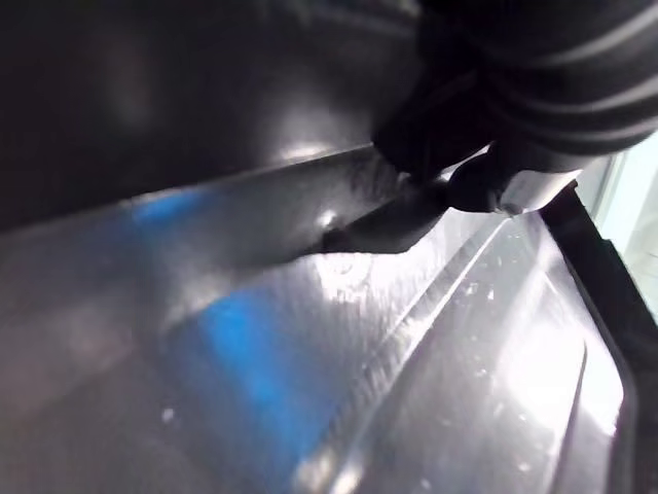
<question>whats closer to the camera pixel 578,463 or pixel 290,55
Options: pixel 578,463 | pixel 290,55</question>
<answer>pixel 290,55</answer>
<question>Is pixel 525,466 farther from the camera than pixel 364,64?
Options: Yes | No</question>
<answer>Yes</answer>
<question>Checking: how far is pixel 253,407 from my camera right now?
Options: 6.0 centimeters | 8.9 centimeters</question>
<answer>6.0 centimeters</answer>
